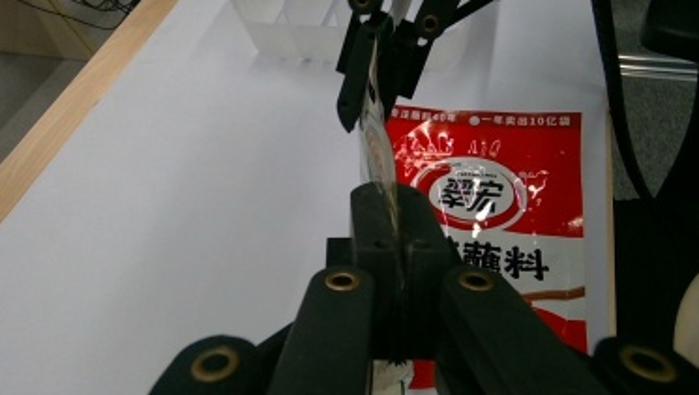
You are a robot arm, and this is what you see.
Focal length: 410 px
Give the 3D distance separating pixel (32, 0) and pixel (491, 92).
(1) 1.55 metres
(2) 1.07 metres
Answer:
(1) 1.55 metres
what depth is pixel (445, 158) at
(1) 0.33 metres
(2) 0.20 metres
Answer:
(1) 0.33 metres
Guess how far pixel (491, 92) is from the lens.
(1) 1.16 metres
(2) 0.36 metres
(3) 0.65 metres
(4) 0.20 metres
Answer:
(2) 0.36 metres
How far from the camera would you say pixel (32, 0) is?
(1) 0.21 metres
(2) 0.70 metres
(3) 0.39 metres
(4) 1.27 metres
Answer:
(4) 1.27 metres
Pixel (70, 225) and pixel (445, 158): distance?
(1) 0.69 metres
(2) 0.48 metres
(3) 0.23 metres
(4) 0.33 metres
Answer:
(4) 0.33 metres
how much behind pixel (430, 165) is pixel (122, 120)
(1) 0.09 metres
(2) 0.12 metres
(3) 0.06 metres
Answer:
(1) 0.09 metres
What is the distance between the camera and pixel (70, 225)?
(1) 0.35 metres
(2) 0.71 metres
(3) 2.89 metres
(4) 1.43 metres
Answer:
(1) 0.35 metres
